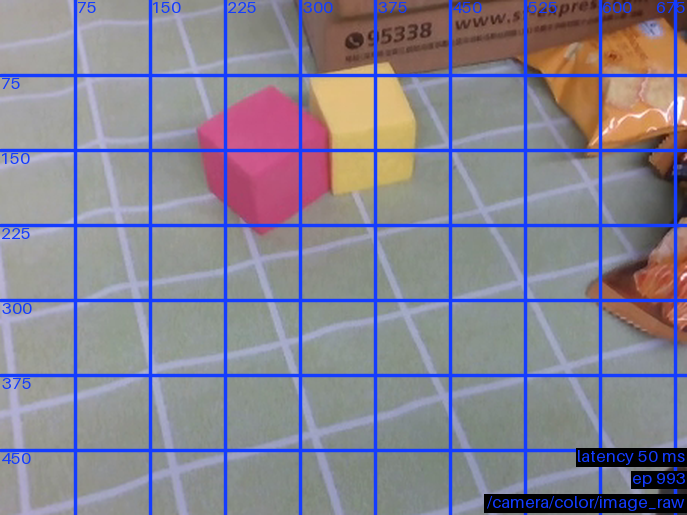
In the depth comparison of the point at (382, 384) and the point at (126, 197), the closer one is the point at (382, 384).
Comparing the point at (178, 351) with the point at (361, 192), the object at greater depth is the point at (361, 192).
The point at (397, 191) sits 40 cm from the camera.
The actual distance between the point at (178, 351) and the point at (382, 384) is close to 8 cm.
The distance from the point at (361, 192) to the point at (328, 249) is 4 cm.
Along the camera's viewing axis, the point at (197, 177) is 40 cm out.
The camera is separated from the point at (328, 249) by 38 cm.
